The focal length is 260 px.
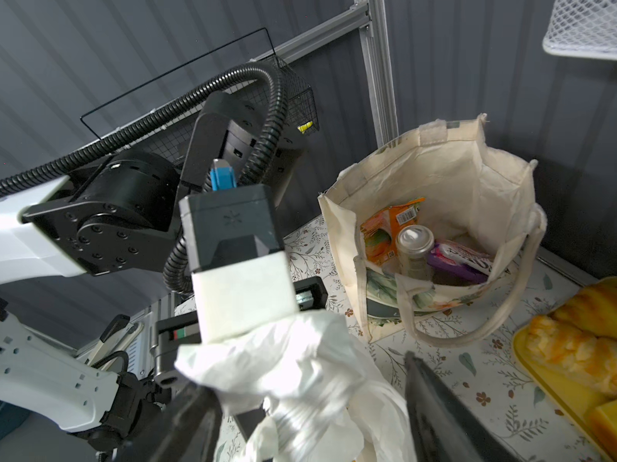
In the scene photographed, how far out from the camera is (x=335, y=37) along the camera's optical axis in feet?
1.80

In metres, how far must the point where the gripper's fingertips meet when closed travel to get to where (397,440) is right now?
0.07

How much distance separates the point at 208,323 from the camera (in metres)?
0.08

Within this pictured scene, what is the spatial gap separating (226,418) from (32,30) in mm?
607

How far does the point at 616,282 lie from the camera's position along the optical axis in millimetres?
372

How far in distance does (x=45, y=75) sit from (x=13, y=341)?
1.270 ft

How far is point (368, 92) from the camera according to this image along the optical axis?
2.181ft

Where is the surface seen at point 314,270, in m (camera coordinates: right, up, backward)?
(0.016, -0.087, -0.614)

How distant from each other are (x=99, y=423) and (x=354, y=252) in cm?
42.8

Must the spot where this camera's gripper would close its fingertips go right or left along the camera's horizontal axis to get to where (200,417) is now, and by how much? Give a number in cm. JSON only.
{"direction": "left", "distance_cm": 3.0}

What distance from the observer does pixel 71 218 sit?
170 millimetres

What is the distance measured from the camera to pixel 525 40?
13.59 inches

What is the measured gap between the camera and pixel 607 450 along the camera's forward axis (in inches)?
11.16

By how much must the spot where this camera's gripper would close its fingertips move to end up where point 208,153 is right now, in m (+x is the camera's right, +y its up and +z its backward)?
(-0.065, 0.095, -0.069)

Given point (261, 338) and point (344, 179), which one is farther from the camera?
point (344, 179)

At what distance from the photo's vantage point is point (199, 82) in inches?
20.08

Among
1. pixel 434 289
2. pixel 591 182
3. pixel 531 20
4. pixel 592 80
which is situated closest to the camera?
pixel 434 289

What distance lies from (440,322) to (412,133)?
303 mm

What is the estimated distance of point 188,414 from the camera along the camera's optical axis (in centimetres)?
6.8

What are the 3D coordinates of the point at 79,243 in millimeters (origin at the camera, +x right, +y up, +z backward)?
(-152, -8, -179)

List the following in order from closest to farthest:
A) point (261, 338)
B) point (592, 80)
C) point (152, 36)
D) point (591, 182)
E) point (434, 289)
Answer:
point (261, 338), point (434, 289), point (592, 80), point (591, 182), point (152, 36)

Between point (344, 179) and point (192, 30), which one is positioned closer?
point (344, 179)

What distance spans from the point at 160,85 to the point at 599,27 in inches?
23.38

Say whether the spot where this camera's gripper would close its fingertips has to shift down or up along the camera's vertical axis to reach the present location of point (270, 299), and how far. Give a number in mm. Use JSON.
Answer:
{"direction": "up", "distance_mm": 28}

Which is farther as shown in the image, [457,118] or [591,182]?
[457,118]

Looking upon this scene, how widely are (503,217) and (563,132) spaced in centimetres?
14.8

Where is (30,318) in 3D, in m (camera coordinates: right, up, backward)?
(-0.643, -0.191, -0.627)
